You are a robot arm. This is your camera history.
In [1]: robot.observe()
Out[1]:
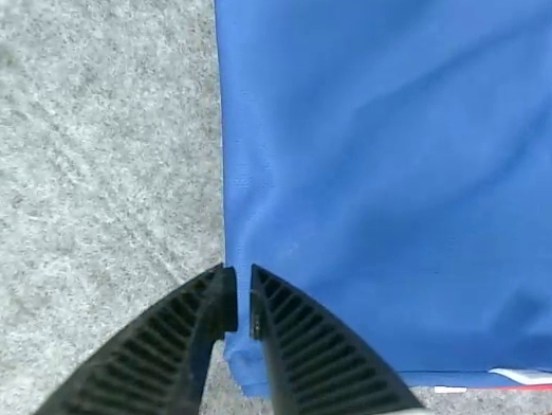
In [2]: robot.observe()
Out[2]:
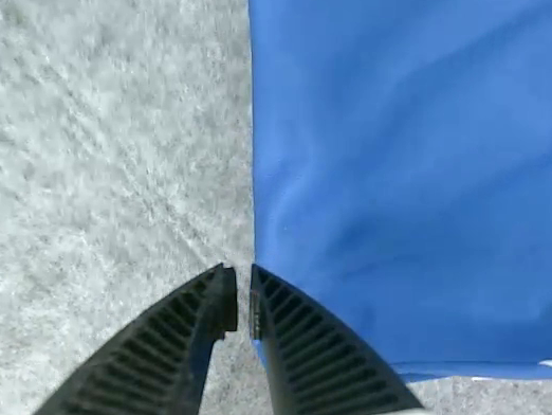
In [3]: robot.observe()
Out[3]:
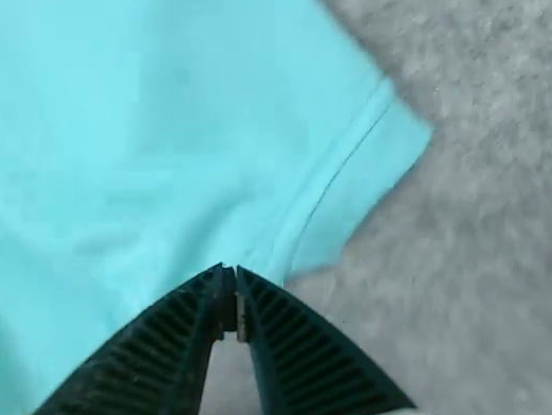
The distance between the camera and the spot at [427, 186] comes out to 183 mm.
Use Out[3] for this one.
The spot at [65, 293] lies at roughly 192 mm from the camera.
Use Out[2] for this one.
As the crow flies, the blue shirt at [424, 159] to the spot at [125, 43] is 114 mm.
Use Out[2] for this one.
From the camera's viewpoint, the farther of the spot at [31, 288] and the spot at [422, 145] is the spot at [31, 288].
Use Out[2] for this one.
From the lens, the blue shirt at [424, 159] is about 156 mm away.
